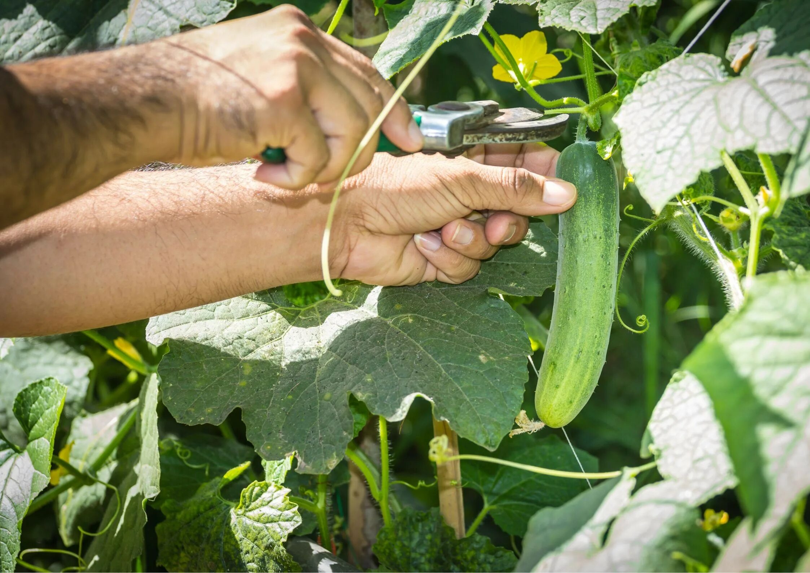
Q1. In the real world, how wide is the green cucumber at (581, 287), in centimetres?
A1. 3.5 centimetres

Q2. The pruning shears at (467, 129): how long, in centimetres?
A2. 17.7 centimetres

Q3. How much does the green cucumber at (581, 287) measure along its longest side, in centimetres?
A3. 16.9 centimetres

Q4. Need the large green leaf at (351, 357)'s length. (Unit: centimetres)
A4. 22.9 centimetres

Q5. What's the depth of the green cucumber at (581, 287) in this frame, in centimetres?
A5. 63.5 centimetres

